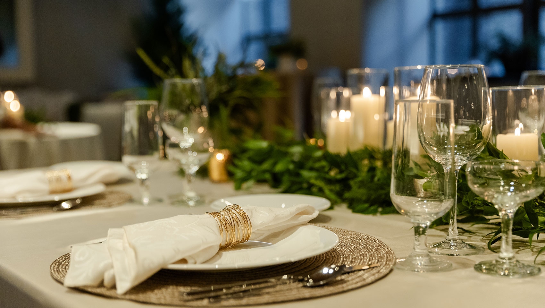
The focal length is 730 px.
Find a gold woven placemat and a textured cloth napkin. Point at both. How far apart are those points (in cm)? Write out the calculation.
Gold woven placemat: at (186, 279), depth ≈ 77.2 cm
Textured cloth napkin: at (167, 246), depth ≈ 76.1 cm
Gap across the image ≈ 4.2 cm
Depth gap = 77.2 − 76.1 = 1.1 cm
Total distance = √(gap across the image² + depth gap²) = √(4.2² + 1.1²) = 4.3 cm
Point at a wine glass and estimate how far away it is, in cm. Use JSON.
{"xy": [466, 132], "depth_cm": 87.4}
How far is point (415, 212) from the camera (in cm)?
78.2
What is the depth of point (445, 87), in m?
0.882
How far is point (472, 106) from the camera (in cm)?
87.3
